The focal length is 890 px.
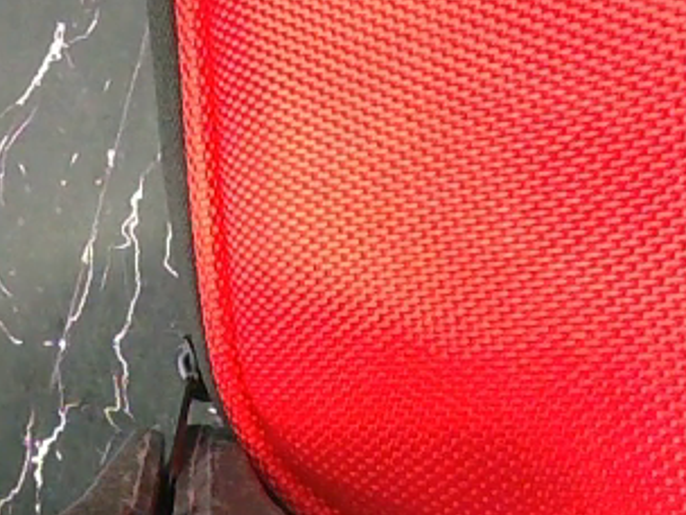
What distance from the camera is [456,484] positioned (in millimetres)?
117

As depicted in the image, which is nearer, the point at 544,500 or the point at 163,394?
the point at 544,500

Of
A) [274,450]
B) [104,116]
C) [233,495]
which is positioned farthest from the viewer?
[104,116]

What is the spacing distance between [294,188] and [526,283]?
3.2 centimetres

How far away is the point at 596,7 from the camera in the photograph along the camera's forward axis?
0.11m

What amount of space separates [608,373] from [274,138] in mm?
51

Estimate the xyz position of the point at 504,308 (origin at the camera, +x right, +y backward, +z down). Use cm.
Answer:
(1.9, -11.2, 0.6)

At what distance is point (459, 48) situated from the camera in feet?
0.37

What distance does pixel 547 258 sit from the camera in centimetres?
11.1

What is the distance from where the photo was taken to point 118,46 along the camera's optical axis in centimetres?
24.2

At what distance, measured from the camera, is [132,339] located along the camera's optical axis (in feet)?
0.82

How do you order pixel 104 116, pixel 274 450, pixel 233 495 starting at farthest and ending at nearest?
pixel 104 116 → pixel 274 450 → pixel 233 495

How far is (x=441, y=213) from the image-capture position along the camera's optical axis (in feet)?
0.37

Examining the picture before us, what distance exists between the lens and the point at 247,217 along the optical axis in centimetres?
11.9

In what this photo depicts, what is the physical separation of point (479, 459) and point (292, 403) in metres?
0.03

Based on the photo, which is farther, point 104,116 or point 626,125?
point 104,116

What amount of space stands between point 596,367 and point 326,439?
0.04 m

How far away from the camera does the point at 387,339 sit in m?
0.12

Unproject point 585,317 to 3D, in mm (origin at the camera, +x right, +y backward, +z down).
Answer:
(29, -111, 7)

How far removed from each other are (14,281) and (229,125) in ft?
0.56

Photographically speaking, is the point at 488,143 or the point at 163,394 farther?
the point at 163,394

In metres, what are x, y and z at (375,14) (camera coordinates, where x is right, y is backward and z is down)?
(0.004, -0.113, -0.029)

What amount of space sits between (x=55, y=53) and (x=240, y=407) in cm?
16.4
